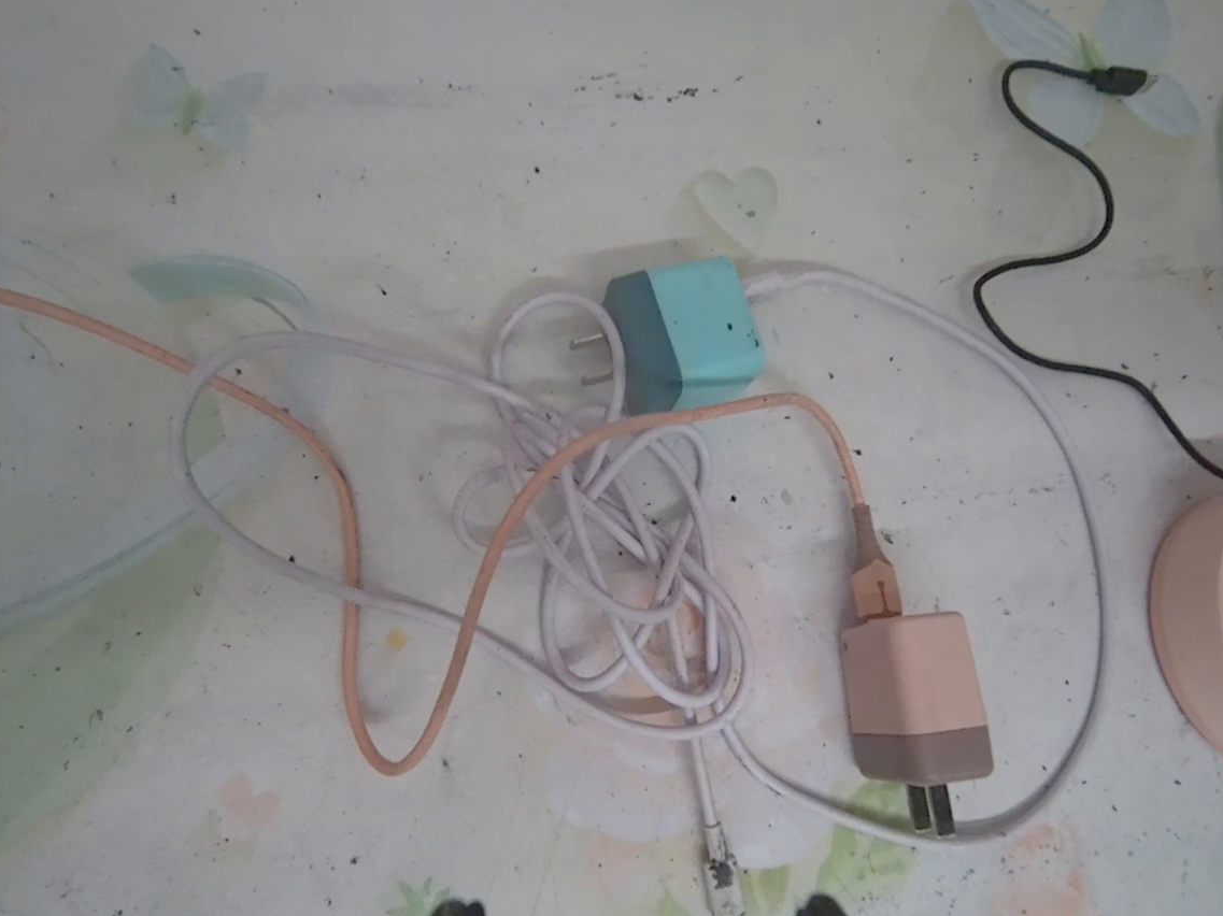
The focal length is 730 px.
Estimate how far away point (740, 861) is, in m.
0.233
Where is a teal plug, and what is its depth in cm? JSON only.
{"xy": [682, 308], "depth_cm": 23.7}
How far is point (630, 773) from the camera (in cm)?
23.2
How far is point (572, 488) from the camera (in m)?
0.243
